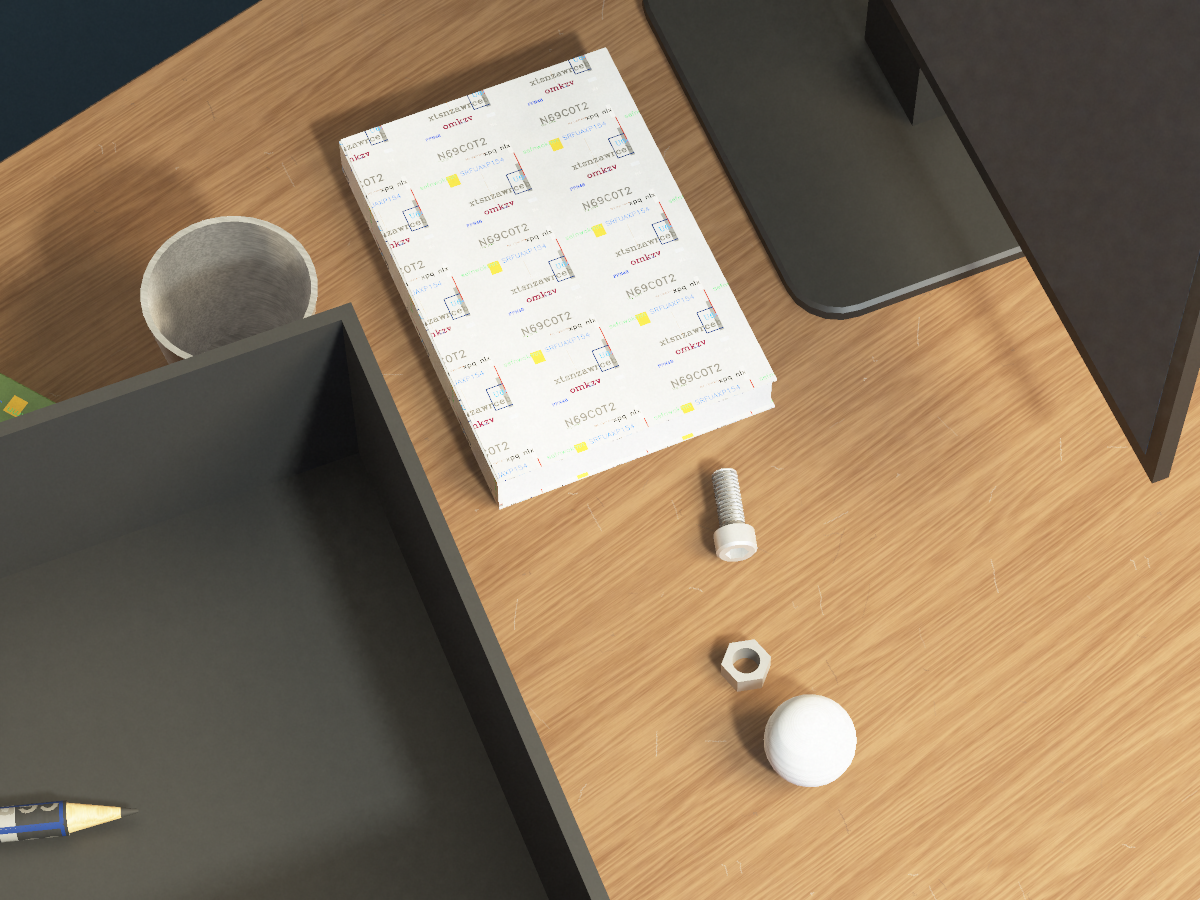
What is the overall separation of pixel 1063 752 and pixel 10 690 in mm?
461

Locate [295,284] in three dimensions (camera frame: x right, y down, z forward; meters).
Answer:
(-0.137, -0.074, 1.596)

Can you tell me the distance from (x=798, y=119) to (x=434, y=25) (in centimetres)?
18.7

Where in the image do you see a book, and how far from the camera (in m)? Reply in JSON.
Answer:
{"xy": [556, 277], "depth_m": 1.634}

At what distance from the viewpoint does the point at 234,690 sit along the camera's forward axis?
1.557m

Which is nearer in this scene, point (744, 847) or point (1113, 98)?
point (1113, 98)

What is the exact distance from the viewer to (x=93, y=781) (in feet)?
5.042

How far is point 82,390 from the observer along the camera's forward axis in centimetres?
163.5

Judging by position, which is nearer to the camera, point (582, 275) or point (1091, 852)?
point (1091, 852)

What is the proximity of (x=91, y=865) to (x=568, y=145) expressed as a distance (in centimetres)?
40.9

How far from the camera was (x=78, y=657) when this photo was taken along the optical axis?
1566 mm

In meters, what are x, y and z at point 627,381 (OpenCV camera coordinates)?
(0.012, -0.031, 1.607)

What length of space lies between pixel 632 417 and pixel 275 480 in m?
0.164

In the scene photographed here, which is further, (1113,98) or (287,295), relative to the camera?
(287,295)

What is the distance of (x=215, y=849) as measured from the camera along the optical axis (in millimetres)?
1521

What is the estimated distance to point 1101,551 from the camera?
5.224 ft

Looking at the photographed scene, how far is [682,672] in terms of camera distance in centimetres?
156.4

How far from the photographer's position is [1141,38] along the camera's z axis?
1.346m

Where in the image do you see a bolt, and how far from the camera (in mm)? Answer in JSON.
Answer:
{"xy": [731, 519], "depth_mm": 1585}
